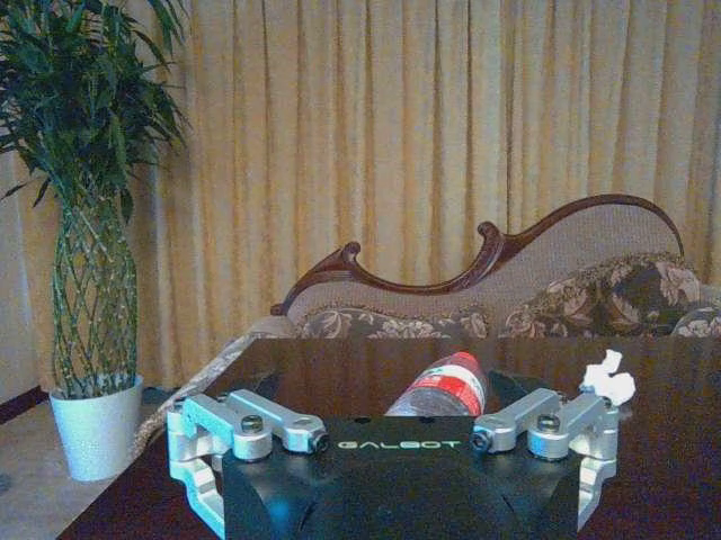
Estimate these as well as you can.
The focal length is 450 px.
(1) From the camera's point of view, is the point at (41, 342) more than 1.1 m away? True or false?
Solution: True.
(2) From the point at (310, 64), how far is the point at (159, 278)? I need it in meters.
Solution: About 1.37 m.
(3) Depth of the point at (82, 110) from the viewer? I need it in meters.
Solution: About 1.58 m.
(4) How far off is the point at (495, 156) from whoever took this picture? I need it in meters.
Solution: About 2.24 m.
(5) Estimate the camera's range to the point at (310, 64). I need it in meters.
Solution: About 2.26 m.
